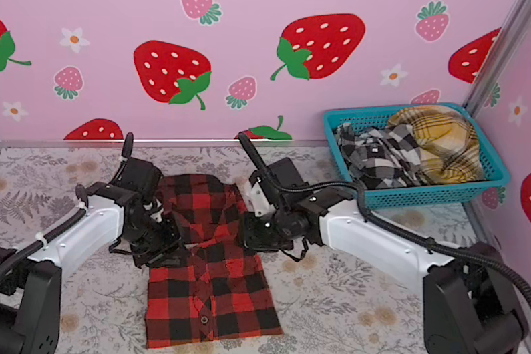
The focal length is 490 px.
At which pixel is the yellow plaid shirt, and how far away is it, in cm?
(449, 149), 108.7 cm
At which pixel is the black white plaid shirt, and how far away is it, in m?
(389, 157), 1.076 m
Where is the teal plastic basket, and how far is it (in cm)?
(422, 154), 110.2 cm
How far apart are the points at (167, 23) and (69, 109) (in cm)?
33.4
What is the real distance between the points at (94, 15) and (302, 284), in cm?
69.7
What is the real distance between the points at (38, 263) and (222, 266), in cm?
47.8
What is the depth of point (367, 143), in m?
1.117
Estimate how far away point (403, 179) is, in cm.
105.7
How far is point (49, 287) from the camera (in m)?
0.504
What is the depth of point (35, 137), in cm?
126.2
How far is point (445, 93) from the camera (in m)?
1.162
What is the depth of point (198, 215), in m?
1.078
